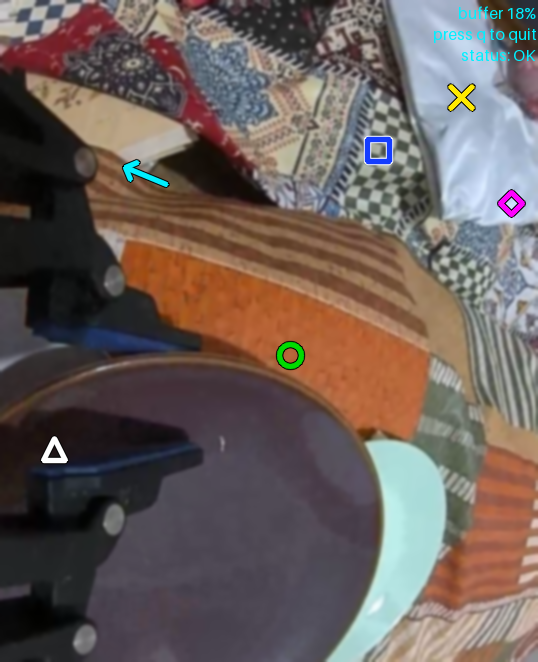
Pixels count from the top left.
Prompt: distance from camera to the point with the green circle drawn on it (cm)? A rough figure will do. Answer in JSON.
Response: {"estimate_cm": 17}

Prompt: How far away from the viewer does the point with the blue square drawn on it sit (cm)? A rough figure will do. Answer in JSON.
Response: {"estimate_cm": 38}

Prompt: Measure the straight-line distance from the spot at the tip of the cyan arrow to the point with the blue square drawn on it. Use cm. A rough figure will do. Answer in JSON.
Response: {"estimate_cm": 27}

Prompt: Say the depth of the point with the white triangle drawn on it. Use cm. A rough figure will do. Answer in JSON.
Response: {"estimate_cm": 10}

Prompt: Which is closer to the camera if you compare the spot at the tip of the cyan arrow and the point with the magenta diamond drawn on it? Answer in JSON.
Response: {"estimate": "spot at the tip of the cyan arrow"}

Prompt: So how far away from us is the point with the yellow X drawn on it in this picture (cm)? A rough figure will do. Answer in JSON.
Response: {"estimate_cm": 39}

